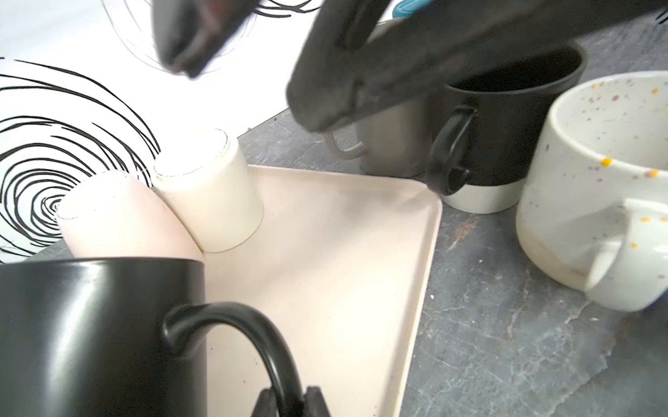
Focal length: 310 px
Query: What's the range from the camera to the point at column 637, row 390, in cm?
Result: 17.6 cm
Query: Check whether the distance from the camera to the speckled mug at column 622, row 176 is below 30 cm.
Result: yes
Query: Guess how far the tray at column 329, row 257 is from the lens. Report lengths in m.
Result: 0.259 m
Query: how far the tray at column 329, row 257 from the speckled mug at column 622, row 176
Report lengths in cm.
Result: 17.4 cm
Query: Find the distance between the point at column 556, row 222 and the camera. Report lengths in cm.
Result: 19.3 cm
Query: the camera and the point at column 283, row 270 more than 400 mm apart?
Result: no
